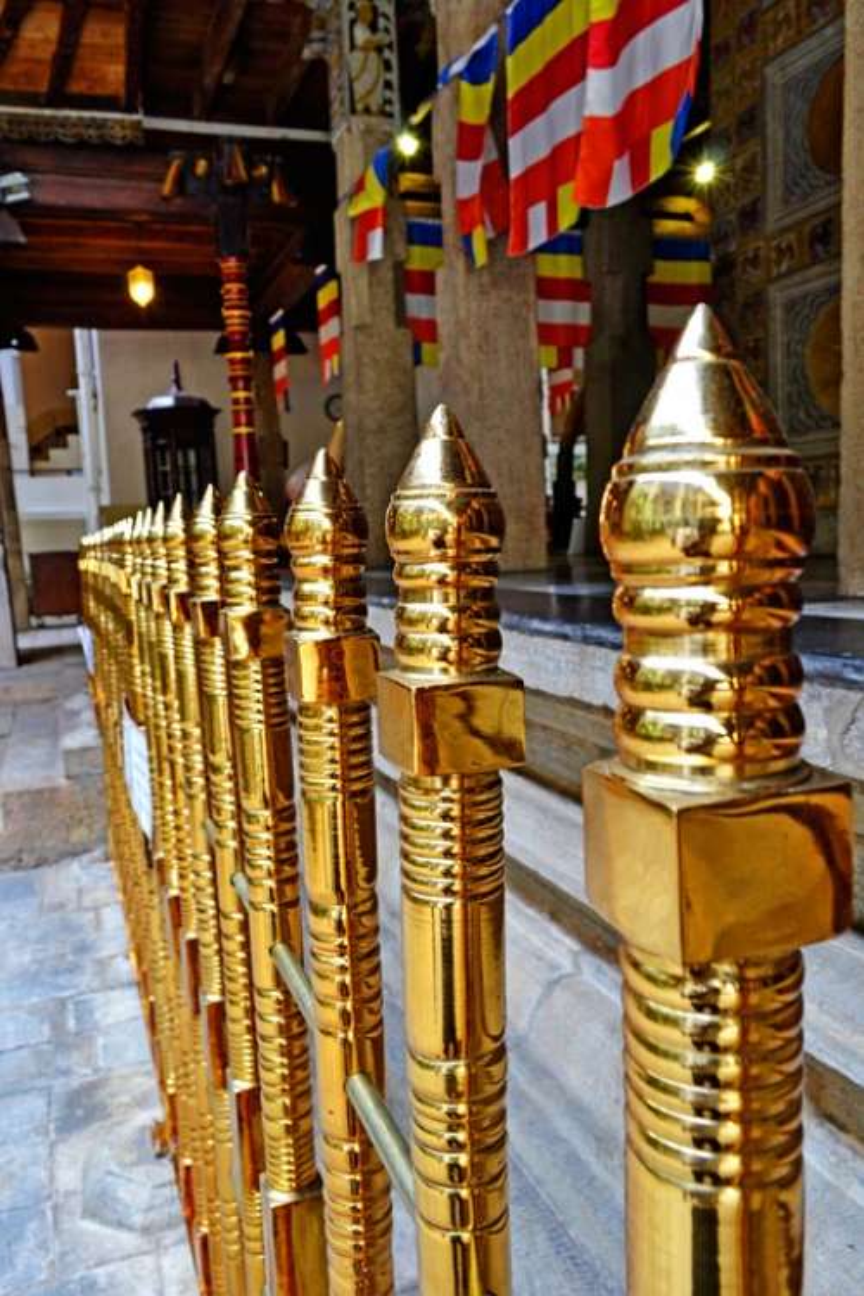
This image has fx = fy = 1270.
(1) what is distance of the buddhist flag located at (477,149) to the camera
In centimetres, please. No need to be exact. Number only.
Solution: 272
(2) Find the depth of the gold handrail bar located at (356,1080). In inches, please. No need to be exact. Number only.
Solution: 34
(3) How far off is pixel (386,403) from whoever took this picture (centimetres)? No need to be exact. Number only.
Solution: 404
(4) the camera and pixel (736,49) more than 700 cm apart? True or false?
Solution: False
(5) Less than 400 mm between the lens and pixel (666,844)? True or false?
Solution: False
